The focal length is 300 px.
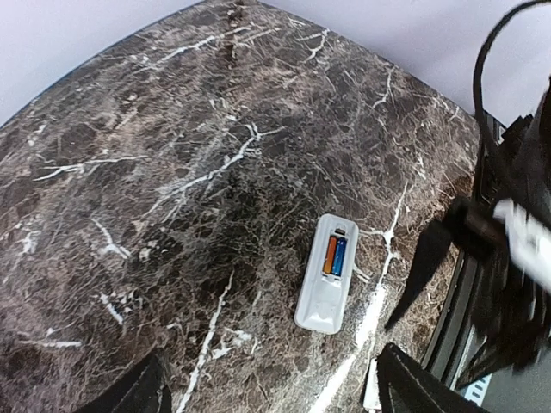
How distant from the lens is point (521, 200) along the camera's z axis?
126 mm

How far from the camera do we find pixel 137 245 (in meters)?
0.302

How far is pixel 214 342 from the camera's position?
0.268 m

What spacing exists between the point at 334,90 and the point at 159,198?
1.109 feet

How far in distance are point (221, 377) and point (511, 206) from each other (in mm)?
276

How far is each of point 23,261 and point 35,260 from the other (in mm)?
19

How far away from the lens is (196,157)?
0.367 m

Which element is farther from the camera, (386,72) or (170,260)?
(386,72)

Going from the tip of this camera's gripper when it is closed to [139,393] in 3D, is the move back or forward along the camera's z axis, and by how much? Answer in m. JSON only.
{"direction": "back", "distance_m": 0.025}

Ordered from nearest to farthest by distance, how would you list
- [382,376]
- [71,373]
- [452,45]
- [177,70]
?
[382,376]
[71,373]
[177,70]
[452,45]

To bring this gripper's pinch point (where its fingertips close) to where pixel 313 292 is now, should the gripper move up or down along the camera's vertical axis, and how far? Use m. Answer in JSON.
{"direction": "down", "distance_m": 0.030}

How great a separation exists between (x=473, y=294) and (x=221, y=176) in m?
0.377

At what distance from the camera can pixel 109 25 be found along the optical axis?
45.5 centimetres

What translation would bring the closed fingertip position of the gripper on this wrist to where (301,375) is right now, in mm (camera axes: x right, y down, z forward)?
(31, 114, 170)

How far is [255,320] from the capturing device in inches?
11.18

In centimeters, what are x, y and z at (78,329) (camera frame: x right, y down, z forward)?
(-19.8, 12.8, 24.7)

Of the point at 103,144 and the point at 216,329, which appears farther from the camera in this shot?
the point at 103,144

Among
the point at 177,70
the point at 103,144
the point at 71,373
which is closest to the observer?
the point at 71,373

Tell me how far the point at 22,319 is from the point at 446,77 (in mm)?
891

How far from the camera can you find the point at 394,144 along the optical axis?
43.3cm

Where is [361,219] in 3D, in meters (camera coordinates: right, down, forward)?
(0.116, 0.015, 0.358)

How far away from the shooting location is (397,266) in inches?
13.16

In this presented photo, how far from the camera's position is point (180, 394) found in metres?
0.237

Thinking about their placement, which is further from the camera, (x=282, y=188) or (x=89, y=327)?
(x=282, y=188)

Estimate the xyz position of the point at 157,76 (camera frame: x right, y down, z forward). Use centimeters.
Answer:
(-18.5, -21.9, 43.5)

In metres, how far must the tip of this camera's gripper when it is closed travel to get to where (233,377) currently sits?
0.199

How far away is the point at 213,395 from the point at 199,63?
48.9 cm
